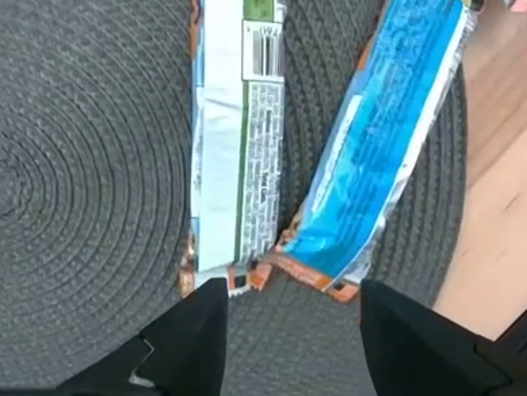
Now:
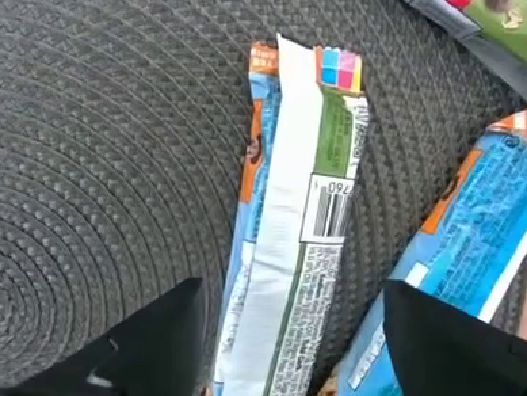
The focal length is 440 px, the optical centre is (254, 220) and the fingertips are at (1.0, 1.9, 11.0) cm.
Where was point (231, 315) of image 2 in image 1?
[196, 154]
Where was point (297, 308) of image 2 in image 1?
[251, 142]
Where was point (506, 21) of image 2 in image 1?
out of view
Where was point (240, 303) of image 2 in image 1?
[200, 142]
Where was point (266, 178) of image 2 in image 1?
[203, 28]
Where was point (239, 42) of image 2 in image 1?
out of view
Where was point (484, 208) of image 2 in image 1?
[403, 35]
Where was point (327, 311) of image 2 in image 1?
[280, 145]
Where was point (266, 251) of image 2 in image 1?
[213, 90]
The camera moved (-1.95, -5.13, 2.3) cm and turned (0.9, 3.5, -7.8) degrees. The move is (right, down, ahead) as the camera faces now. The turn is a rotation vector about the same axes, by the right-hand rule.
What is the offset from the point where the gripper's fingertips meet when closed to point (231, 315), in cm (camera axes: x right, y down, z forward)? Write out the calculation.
In image 1: (196, 154)
Lens distortion: small
Without the rotation = (196, 154) rotated by (-0.9, -3.5, 7.8) degrees = (178, 151)
Disparity in y = 151 − 315 = -164 px
Pixels from centre = 151 − 220 = -69 px
Depth = (focal length × move down − pixels from centre × move ahead) / disparity = (440 × (-5.13) − (-69) × 2.3) / (-164) = (-2257.2 − (-158.7)) / (-164) = -2098.5 / (-164) = 12.8 cm
Right of the camera = (x − centre x) × depth / focal length = (231 − 254) × 12.8 / 440 = -0.7 cm
Down from the camera = (y − centre y) × depth / focal length = (315 − 220) × 12.8 / 440 = 2.8 cm
From the fingertips = (right, down, depth) − fingertips = (-0.7, 2.8, 12.8) − (1.0, 1.9, 11.0) = (-1.7, 0.9, 1.8) cm
Is that point where the fingertips would close? maybe
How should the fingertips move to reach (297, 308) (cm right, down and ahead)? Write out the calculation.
In image 1: (251, 142)
Lens distortion: small
Without the rotation = (251, 142) rotated by (-0.9, -3.5, 7.8) degrees = (234, 147)
Disparity in y = 147 − 308 = -161 px
Pixels from centre = 147 − 220 = -73 px
Depth = (focal length × move down − pixels from centre × move ahead) / disparity = (440 × (-5.13) − (-73) × 2.3) / (-161) = (-2257.2 − (-167.9)) / (-161) = -2089.3 / (-161) = 13.0 cm
Right of the camera = (x − centre x) × depth / focal length = (297 − 254) × 13.0 / 440 = 1.3 cm
Down from the camera = (y − centre y) × depth / focal length = (308 − 220) × 13.0 / 440 = 2.6 cm
From the fingertips = (right, down, depth) − fingertips = (1.3, 2.6, 13.0) − (1.0, 1.9, 11.0) = (0.3, 0.7, 2.0) cm
Is that point where the fingertips would close? no
